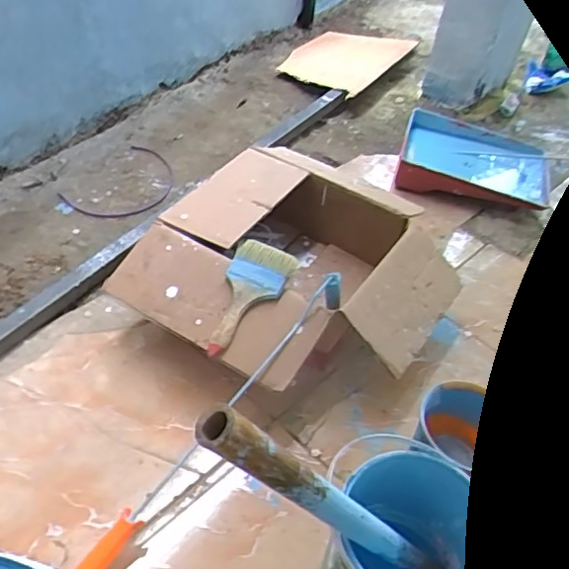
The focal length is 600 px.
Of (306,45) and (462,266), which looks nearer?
(462,266)

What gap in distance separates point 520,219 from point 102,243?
0.912m

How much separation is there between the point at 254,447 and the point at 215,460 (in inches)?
16.69

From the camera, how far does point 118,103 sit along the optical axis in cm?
142.5

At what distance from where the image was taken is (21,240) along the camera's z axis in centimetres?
117.8

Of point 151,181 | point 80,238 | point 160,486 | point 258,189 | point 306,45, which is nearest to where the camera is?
point 160,486

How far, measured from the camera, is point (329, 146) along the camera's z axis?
1.548 metres

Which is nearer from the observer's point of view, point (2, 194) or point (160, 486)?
point (160, 486)

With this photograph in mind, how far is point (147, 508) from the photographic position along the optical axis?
82.6 cm

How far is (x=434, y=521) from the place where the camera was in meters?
0.773

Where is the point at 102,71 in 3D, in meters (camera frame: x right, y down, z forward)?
(-0.410, -0.479, 1.353)

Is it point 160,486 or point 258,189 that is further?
point 258,189

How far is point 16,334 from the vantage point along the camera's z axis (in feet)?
3.299

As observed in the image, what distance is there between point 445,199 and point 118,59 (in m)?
0.817

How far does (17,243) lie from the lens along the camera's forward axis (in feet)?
3.843

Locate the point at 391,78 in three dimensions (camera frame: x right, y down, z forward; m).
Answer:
(0.309, -0.594, 1.733)

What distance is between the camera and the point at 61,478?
2.762 feet

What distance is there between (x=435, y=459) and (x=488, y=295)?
1.830 feet

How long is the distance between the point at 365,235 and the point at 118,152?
64.6 centimetres

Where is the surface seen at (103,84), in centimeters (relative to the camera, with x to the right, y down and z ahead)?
(-41.4, -45.7, 137.2)

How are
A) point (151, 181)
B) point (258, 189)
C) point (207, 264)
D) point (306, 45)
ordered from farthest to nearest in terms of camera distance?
point (306, 45) → point (151, 181) → point (258, 189) → point (207, 264)

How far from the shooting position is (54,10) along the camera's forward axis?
3.972 feet

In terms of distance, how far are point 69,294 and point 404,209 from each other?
2.106 ft
